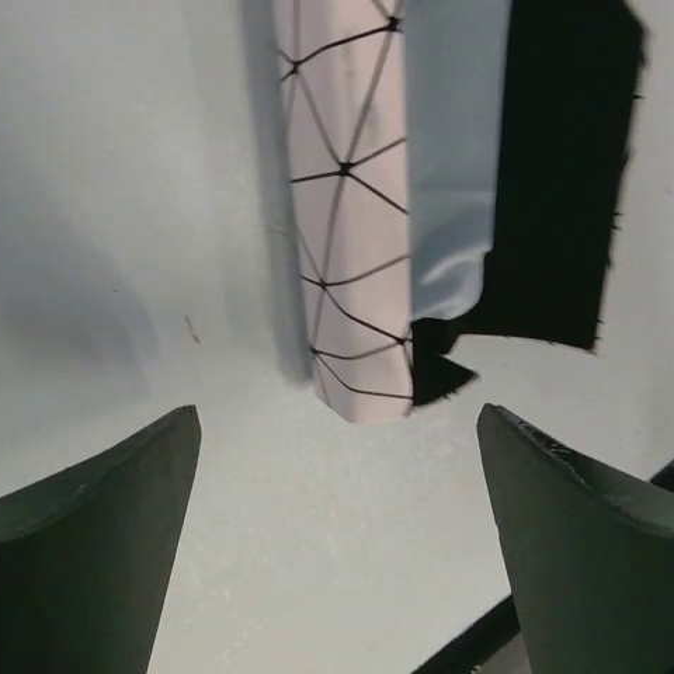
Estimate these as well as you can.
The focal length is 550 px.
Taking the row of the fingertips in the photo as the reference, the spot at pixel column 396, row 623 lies below it.
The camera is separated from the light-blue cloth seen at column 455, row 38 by 7 in.
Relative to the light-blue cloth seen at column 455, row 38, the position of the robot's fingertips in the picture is lower.
